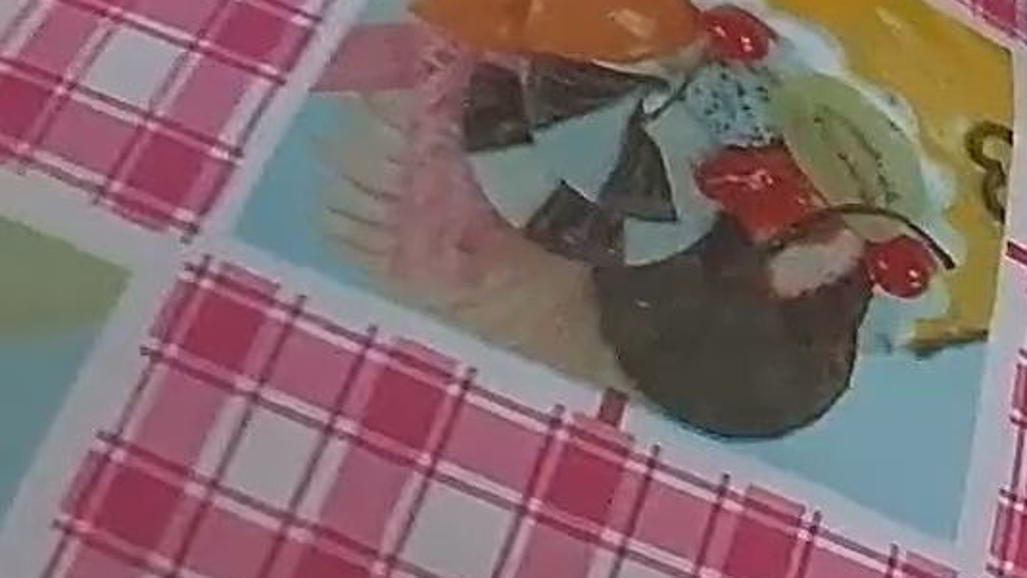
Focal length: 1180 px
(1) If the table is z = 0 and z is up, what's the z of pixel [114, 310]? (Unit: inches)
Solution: 0.0 in.
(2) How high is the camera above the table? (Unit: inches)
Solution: 5.6 in.
